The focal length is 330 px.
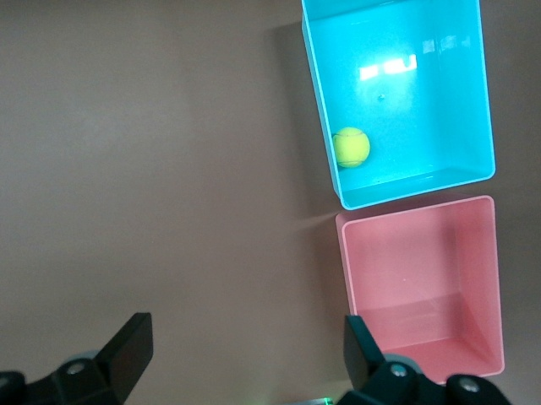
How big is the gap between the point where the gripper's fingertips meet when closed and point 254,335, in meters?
0.51

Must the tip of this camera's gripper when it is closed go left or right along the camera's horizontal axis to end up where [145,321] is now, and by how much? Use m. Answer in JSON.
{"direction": "left", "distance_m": 0.045}

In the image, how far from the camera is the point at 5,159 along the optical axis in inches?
22.54

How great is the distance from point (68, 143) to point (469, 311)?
0.79 meters

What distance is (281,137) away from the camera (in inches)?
22.49

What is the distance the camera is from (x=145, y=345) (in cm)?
14.3

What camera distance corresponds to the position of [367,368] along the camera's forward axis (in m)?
0.11

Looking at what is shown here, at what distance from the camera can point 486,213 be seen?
52.6 cm

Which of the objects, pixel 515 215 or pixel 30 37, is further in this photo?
pixel 515 215

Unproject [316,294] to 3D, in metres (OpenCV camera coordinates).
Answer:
(0.084, 0.174, 0.623)

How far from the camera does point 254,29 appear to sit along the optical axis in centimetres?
53.8

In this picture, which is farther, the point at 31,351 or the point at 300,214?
the point at 31,351

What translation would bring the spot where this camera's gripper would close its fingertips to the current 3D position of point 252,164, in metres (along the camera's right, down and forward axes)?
(-0.025, -0.128, 0.415)

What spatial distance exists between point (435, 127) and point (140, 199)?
541mm

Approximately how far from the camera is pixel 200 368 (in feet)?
2.13

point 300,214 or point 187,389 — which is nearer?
point 300,214

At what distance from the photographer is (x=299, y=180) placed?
0.58 metres

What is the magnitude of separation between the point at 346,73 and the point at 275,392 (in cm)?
63.1

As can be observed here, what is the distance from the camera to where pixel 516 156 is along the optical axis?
57.5 cm

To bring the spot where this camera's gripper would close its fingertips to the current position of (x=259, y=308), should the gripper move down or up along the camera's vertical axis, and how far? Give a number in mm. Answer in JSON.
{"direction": "down", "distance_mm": 141}

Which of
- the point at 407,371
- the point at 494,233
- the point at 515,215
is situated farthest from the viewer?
the point at 515,215

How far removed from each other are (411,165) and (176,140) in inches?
16.56

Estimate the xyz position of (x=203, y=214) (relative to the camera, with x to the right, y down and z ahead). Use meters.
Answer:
(-0.126, 0.020, 0.593)

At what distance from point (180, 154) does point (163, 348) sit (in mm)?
383

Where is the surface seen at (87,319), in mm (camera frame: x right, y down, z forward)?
(-359, 224, 628)

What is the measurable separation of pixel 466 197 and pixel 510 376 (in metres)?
0.41

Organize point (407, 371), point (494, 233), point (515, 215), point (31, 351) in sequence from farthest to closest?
1. point (31, 351)
2. point (515, 215)
3. point (494, 233)
4. point (407, 371)
